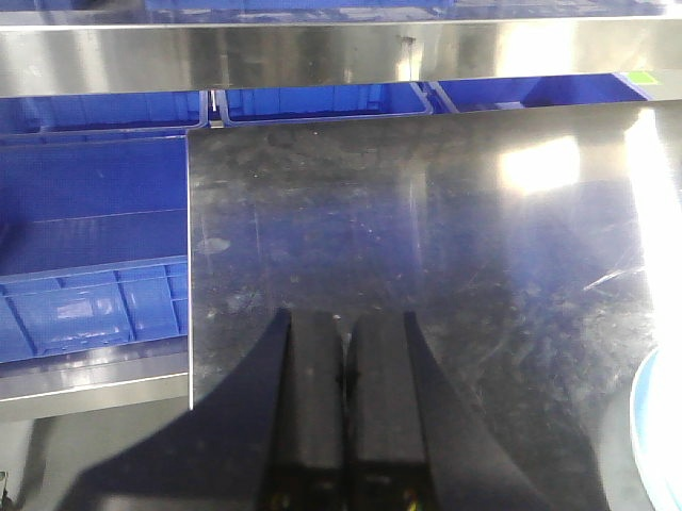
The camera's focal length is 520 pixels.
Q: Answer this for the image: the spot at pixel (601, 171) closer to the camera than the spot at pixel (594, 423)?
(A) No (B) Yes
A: (A)
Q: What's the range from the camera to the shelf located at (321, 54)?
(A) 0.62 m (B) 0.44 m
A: (B)
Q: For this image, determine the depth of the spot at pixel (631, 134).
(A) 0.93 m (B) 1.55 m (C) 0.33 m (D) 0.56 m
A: (D)
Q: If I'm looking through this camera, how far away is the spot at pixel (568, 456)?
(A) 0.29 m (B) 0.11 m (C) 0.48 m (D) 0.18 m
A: (A)
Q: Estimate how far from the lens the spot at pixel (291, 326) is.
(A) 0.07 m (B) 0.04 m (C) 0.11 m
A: (C)
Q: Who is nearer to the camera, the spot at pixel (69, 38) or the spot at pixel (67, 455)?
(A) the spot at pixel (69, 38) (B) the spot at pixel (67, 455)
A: (A)
